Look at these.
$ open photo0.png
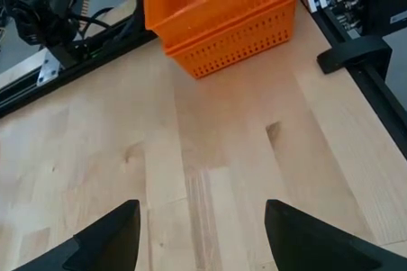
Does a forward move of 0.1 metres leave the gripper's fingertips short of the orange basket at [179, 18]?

Yes.

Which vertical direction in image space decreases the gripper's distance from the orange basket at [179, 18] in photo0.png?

Up.

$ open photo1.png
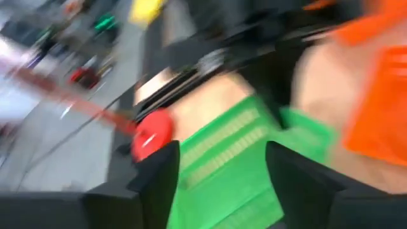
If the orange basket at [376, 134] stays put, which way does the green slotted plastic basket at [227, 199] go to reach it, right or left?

Right.

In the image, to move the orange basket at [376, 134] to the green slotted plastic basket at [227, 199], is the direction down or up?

Down.

